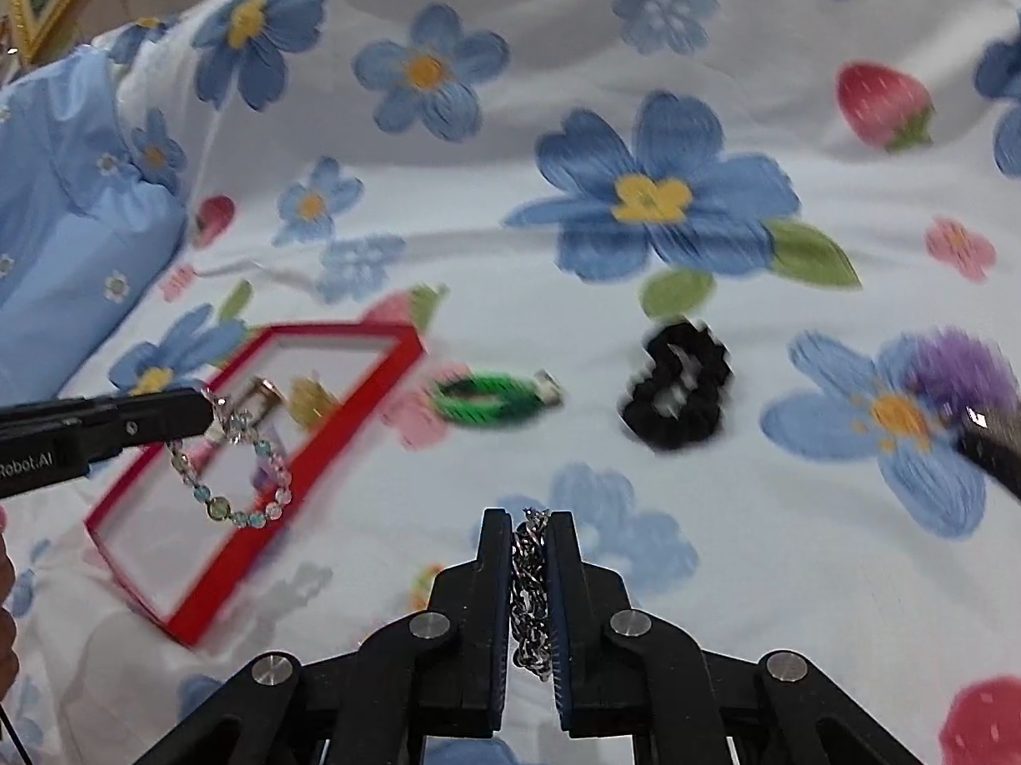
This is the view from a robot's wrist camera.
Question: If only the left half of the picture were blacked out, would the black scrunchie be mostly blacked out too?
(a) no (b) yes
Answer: a

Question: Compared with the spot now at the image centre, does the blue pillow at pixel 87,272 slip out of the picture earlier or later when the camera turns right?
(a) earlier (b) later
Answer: a

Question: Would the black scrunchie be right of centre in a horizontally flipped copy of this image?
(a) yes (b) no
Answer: b

